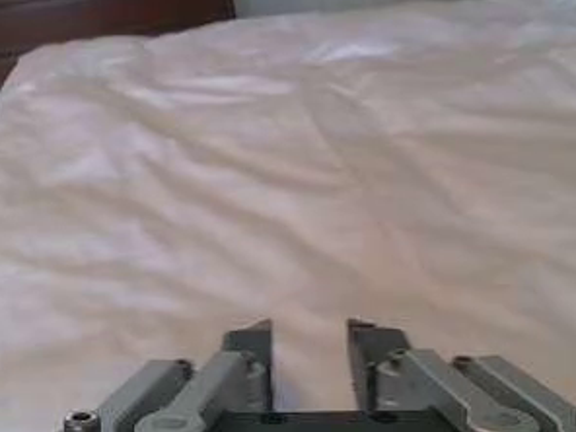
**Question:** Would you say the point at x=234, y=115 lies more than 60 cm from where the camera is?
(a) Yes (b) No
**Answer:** (a) Yes

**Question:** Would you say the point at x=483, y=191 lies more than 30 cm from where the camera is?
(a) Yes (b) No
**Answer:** (a) Yes

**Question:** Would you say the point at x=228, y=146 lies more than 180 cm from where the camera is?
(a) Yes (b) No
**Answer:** (b) No

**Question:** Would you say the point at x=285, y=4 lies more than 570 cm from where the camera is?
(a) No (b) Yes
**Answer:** (a) No

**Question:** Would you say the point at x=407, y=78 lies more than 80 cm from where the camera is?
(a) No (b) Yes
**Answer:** (b) Yes

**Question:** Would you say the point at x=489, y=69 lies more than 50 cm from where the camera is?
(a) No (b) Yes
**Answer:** (b) Yes

